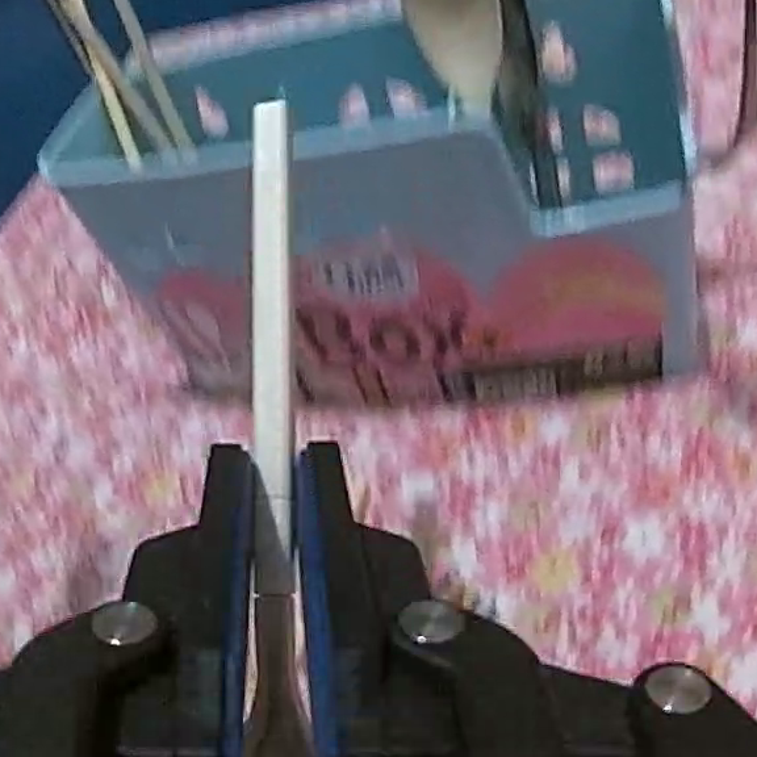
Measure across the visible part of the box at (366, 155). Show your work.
True span ≈ 12.9 cm
Opposite edges: (346, 16), (404, 402)
Span in the image = √((404 - 346)² + (402 - 16)²) = 390 px
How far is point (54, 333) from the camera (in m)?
0.381
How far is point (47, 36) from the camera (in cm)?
67.1
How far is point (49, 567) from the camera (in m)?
0.272
